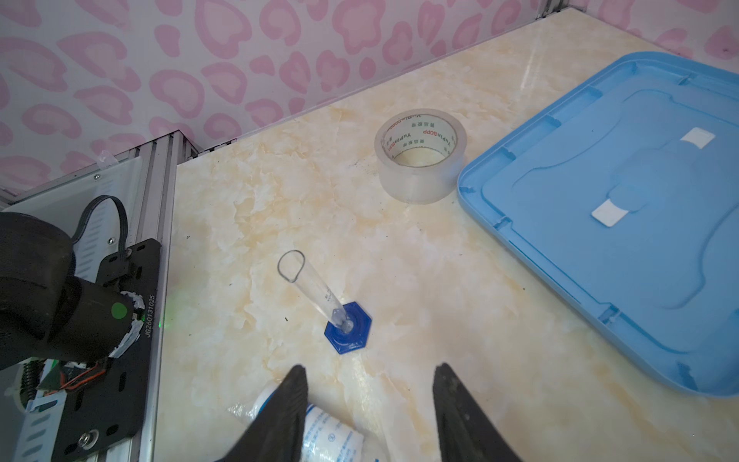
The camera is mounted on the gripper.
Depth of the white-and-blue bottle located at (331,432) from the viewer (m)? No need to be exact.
0.18m

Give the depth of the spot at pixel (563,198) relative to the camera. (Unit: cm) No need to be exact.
26cm

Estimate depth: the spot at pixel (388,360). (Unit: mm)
219mm

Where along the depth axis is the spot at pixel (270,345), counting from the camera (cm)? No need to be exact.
24cm

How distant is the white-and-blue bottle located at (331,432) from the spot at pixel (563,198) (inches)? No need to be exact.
11in

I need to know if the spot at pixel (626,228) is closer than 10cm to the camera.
No

